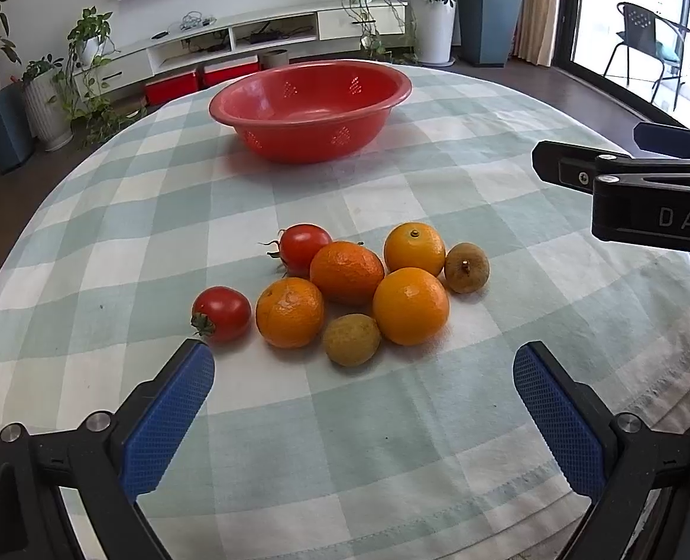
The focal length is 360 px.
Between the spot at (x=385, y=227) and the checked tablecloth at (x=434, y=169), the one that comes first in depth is the spot at (x=385, y=227).
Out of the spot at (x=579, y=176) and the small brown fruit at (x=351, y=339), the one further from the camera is the small brown fruit at (x=351, y=339).
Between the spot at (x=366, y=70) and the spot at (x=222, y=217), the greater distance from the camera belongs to the spot at (x=366, y=70).
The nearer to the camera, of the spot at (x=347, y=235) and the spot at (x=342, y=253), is the spot at (x=342, y=253).
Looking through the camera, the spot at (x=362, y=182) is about 0.29 m away.
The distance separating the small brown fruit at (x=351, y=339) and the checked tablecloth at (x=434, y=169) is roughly 0.19 m.
